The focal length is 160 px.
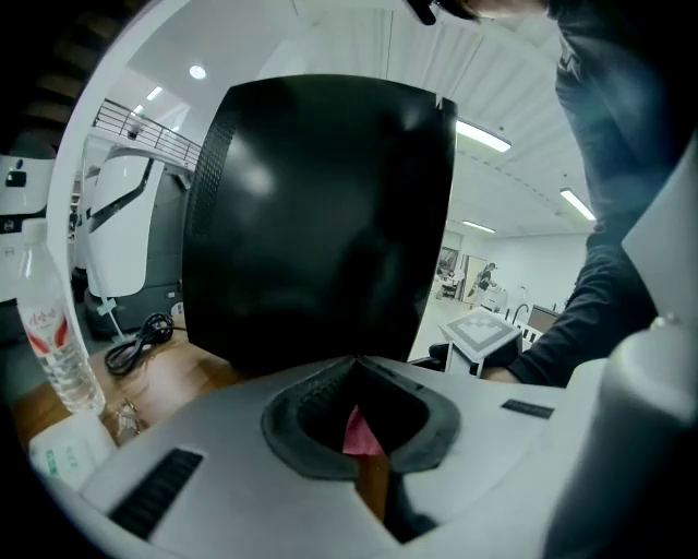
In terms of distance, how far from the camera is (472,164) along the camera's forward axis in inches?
82.07

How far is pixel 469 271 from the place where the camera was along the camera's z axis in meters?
5.543

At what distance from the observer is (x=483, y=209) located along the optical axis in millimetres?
3675

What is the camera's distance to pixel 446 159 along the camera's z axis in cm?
17.2

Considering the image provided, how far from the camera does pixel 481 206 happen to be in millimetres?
3632

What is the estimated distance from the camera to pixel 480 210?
12.527ft

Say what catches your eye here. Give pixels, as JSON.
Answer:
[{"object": "black cable", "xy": [136, 342]}]

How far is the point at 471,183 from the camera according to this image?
282.8cm
